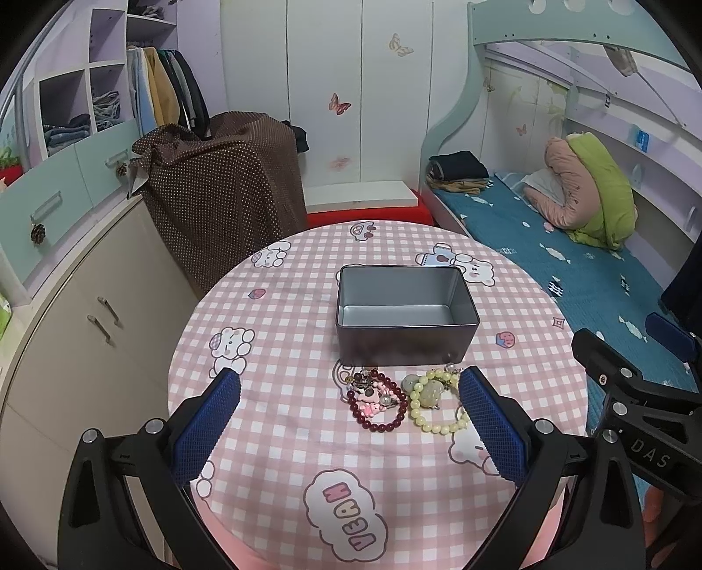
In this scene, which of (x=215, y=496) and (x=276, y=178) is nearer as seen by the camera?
(x=215, y=496)

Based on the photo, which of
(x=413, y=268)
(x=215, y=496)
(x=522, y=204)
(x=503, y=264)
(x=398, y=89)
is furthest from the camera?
(x=522, y=204)

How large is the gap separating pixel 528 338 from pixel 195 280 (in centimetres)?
117.4

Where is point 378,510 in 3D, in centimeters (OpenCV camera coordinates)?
(2.2, 18.8, 18.0)

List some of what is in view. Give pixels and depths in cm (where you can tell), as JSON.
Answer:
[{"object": "tabletop", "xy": [281, 307], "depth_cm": 36.7}, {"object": "yellow bracelet", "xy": [437, 406]}, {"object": "tin", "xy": [406, 322]}, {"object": "red bracelet", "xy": [377, 406]}]

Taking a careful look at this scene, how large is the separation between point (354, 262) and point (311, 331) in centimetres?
15.2

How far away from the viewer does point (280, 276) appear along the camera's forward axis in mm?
418

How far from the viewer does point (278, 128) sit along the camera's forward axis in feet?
3.11

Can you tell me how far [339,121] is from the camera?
4.303 ft

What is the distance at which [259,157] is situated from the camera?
2.498ft

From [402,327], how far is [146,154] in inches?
40.18

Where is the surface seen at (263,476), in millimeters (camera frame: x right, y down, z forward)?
(-83, 171, 203)

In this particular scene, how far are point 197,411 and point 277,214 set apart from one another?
863 millimetres

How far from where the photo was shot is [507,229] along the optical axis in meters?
1.08

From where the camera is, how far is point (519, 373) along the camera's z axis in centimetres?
27.3

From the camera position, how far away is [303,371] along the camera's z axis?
293mm

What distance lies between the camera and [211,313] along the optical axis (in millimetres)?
361

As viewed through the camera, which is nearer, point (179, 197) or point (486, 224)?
point (179, 197)
